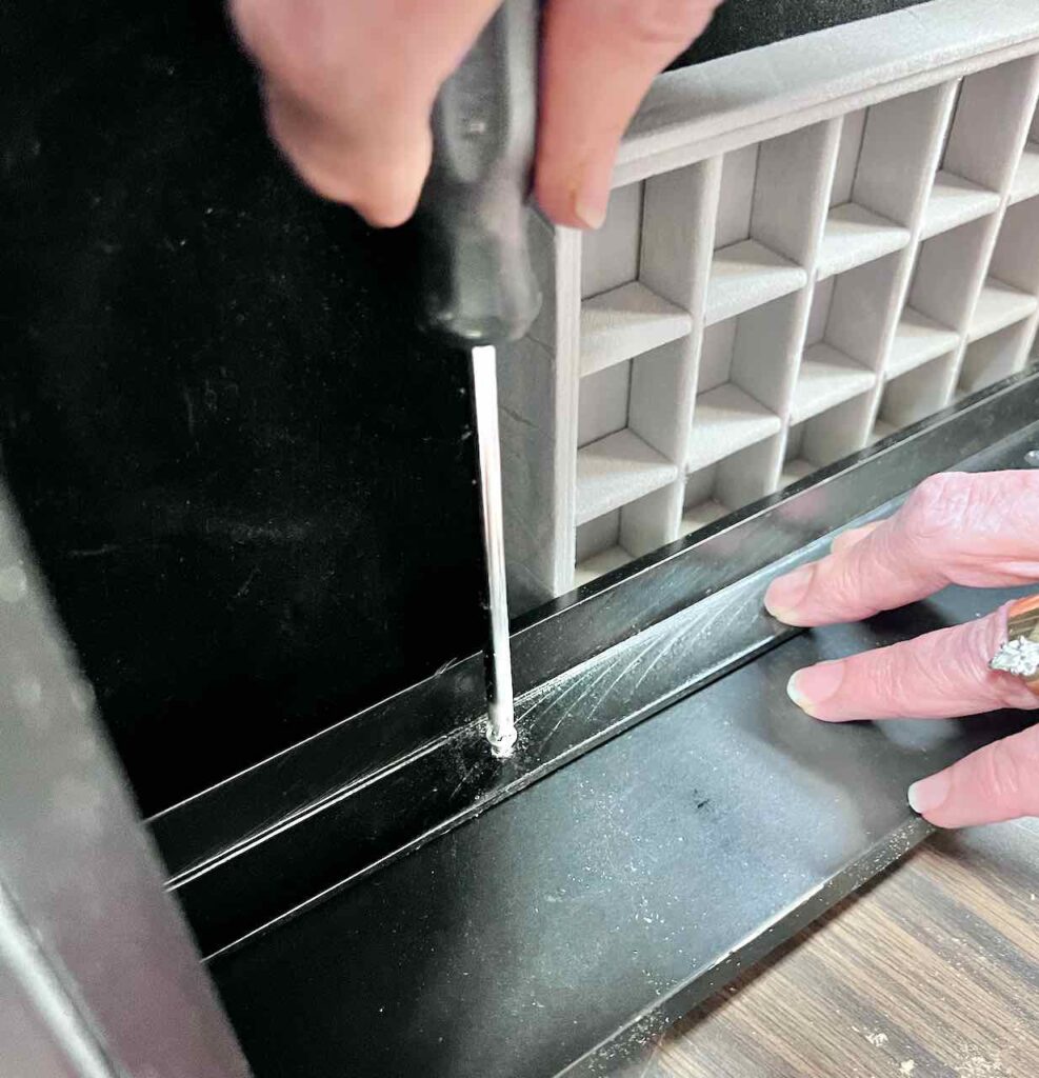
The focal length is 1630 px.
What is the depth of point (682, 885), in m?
0.376
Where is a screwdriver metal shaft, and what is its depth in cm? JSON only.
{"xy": [495, 555], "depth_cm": 34.2}
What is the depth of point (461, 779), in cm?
38.6
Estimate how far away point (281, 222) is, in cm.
29.4
